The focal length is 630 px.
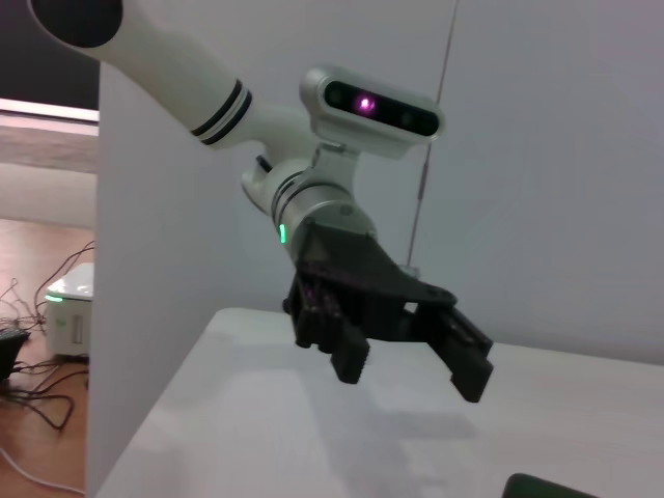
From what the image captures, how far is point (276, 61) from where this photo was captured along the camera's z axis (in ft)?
2.275

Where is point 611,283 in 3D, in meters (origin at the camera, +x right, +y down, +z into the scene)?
(0.325, 0.040, 0.757)

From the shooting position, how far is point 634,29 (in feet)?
2.218

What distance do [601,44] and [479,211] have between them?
0.715 ft

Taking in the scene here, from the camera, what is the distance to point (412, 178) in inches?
28.16

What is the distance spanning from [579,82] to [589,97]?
2.0 centimetres

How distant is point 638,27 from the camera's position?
675 millimetres

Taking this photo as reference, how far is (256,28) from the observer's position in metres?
0.687

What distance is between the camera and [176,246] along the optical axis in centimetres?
74.7

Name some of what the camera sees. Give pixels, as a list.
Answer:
- white box (67, 312)
- case (550, 486)

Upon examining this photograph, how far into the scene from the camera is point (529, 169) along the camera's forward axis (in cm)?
71.6

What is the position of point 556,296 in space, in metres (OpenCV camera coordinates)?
(0.261, 0.055, 0.757)

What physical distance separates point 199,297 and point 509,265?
0.374 meters

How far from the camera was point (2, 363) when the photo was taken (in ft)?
6.185

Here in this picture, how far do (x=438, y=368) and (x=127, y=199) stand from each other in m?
0.400
